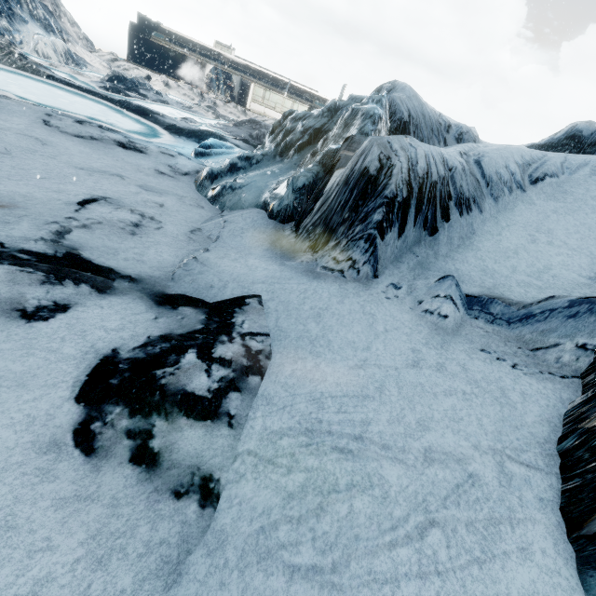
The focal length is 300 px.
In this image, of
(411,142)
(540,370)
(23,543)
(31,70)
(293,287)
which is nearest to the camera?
(23,543)

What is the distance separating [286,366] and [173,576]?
2067 millimetres

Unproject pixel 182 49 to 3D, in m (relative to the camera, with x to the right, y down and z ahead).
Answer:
(-13.24, -28.34, 34.03)

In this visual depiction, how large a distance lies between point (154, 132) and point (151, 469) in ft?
57.3

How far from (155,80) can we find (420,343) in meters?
38.4

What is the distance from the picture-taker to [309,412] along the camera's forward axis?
126 inches

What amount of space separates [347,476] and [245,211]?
23.1ft

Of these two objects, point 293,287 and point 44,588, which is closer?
point 44,588

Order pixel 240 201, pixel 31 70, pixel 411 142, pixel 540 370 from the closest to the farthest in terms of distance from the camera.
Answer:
pixel 540 370
pixel 411 142
pixel 240 201
pixel 31 70

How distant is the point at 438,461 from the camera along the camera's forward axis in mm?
2729

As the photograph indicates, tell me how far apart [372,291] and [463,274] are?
174 centimetres

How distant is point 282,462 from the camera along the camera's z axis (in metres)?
2.78

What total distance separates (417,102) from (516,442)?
11.0 meters

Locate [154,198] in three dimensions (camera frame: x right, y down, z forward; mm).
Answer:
(-3802, -2621, 7875)

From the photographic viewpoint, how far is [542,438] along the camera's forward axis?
2850 millimetres

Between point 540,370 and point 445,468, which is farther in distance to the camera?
point 540,370

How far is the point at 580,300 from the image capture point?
3684 mm

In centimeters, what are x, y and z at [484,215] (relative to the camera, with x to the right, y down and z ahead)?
(407, -180, 650)

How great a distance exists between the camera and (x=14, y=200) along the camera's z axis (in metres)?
5.53

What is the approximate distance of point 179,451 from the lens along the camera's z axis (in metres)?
2.71

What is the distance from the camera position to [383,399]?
3.32 meters

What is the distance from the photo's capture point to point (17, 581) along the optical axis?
1.90 metres

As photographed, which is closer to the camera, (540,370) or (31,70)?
(540,370)
